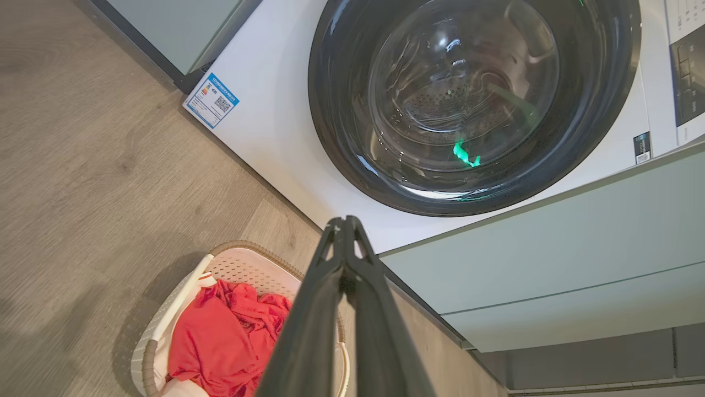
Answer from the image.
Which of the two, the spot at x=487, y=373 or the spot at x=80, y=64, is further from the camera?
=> the spot at x=487, y=373
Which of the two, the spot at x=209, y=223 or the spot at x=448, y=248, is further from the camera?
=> the spot at x=448, y=248
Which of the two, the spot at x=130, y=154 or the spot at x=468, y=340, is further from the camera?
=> the spot at x=468, y=340
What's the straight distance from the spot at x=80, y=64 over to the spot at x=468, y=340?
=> 151.4 cm
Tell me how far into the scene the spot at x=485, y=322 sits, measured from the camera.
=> 101.9 cm
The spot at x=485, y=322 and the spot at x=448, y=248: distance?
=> 51.3 cm
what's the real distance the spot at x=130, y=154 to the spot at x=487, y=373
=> 175.6 cm
